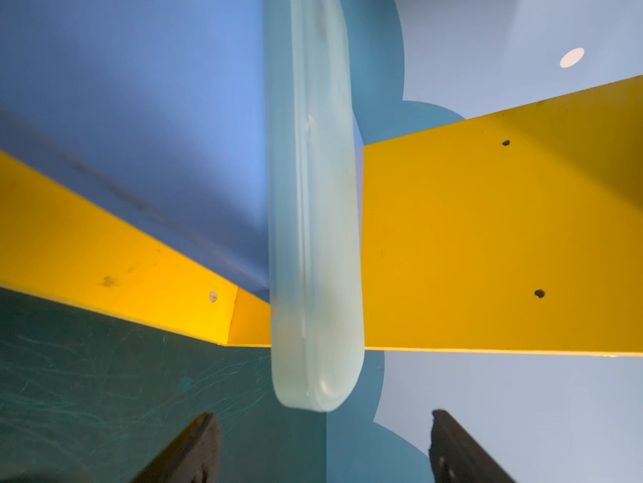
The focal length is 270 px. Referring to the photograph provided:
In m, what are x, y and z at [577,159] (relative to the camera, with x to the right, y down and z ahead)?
(0.196, -0.058, 0.209)

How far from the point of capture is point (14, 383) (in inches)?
5.40

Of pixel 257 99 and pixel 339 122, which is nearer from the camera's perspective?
pixel 257 99

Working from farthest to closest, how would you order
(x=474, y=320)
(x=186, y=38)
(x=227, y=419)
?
(x=227, y=419)
(x=474, y=320)
(x=186, y=38)

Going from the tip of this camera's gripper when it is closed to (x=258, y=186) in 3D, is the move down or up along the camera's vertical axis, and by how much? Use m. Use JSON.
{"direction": "up", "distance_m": 0.077}

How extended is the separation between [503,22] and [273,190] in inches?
15.52

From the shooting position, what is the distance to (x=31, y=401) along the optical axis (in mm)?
142

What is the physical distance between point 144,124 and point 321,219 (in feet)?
0.220

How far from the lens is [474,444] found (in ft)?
0.216

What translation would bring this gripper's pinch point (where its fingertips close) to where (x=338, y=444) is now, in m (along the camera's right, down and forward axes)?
(0.031, 0.310, 0.405)

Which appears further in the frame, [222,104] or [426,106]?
[426,106]

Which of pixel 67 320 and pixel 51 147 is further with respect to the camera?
pixel 67 320

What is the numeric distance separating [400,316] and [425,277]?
0.036 m

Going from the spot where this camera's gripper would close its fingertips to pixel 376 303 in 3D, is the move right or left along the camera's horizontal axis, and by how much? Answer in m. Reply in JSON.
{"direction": "right", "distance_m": 0.045}

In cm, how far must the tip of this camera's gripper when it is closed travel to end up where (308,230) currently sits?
6.3

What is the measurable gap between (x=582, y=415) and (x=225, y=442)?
0.532 m

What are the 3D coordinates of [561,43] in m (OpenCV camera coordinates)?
(0.301, -0.231, 0.354)

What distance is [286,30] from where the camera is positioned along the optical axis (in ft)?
0.384

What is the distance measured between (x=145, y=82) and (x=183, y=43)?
0.020 metres

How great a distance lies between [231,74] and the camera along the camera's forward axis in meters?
0.101

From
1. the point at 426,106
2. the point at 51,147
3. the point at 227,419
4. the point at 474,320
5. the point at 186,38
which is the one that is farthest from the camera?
the point at 426,106

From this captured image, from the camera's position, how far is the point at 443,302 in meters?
0.204

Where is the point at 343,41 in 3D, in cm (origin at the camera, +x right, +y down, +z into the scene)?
(1.3, -10.7, 16.4)

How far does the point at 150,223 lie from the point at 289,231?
0.149ft

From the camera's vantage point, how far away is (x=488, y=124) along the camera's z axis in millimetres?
252

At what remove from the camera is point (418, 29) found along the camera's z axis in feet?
1.136

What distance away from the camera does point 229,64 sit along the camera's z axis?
101 mm
